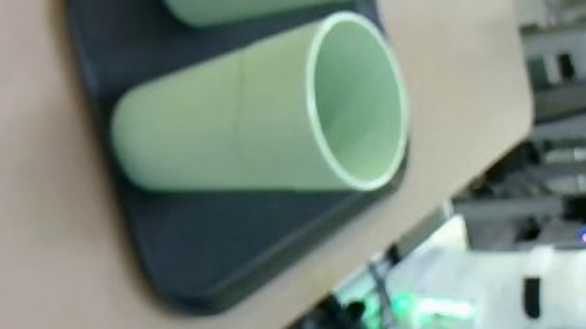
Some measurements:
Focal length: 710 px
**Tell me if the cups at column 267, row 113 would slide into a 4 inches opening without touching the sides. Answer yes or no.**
yes

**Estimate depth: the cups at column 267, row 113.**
around 32.2 centimetres

